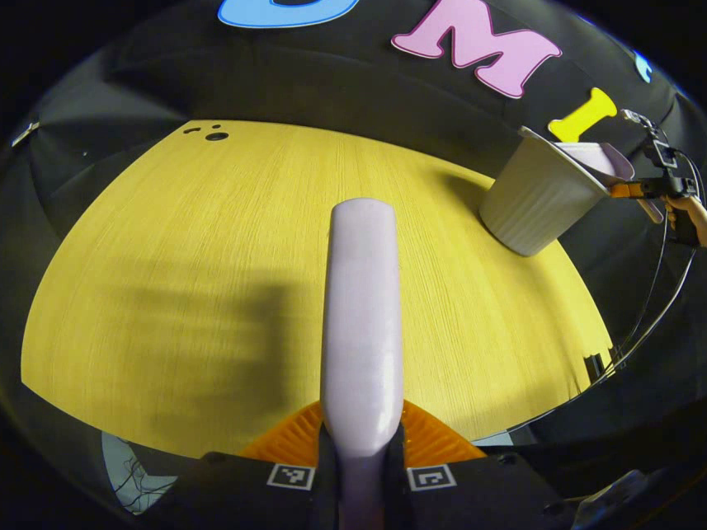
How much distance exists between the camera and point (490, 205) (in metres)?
0.470

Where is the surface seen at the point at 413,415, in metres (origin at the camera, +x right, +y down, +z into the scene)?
(0.029, 0.081, 0.105)

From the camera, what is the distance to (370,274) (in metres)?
0.124

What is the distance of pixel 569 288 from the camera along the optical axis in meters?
0.458

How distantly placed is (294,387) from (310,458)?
14.8cm

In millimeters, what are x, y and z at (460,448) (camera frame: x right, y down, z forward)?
(42, 81, 73)

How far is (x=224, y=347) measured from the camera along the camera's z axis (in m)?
0.216

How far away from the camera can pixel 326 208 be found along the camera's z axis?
1.258ft

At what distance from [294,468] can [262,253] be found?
0.271m

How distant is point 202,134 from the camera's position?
0.473 m

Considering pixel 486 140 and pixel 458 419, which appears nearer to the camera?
pixel 458 419

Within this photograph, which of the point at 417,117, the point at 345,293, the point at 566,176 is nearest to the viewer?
the point at 345,293

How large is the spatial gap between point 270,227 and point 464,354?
0.303m

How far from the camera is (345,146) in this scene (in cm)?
55.3

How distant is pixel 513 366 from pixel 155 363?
422mm

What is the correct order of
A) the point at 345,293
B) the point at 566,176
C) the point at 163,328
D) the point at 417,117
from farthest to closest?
1. the point at 417,117
2. the point at 566,176
3. the point at 163,328
4. the point at 345,293

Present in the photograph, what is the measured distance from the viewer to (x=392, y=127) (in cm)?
57.8

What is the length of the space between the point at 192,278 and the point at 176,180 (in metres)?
0.239

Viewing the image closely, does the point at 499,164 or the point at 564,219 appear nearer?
the point at 564,219

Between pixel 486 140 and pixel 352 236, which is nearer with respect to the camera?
pixel 352 236

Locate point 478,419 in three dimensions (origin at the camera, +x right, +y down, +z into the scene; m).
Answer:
(0.141, 0.195, 0.224)

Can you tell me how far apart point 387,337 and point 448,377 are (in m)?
0.200

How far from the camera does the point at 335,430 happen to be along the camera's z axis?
90 millimetres
